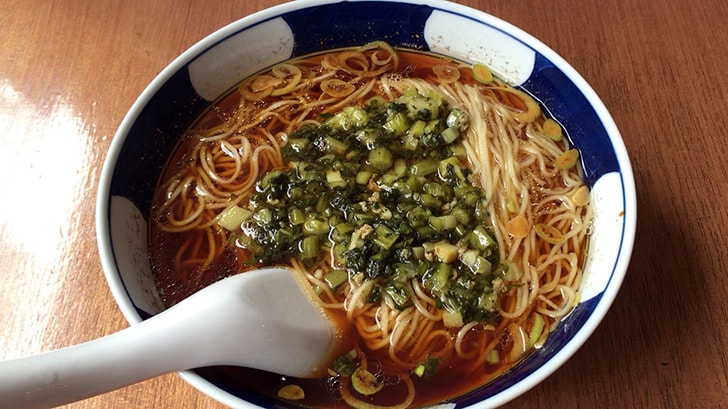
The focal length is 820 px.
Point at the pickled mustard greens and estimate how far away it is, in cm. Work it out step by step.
Position in the image: (382, 206)
Opposite edges: (270, 170), (496, 246)
Size in the image = √((496 − 270)² + (246 − 170)²) = 238 px
True size ≈ 9.3 cm
Depth = focal length × true size ÷ size in the image = 820 × 9.3 ÷ 238 = 32.0 cm
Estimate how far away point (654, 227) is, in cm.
33.0
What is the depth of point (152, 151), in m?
0.318
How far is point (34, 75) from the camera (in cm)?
38.7
